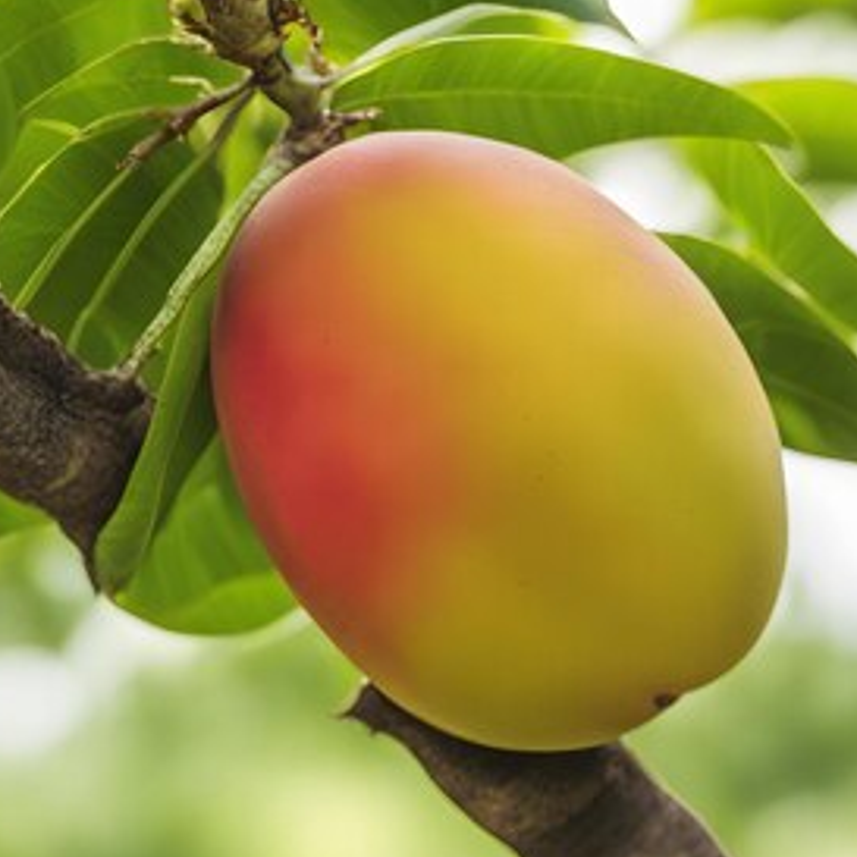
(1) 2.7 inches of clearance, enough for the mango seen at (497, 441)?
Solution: no
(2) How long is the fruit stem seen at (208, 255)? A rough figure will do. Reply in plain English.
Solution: That's around 2 inches.
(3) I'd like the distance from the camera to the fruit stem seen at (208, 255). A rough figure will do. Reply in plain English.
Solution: Depth: 25 inches.
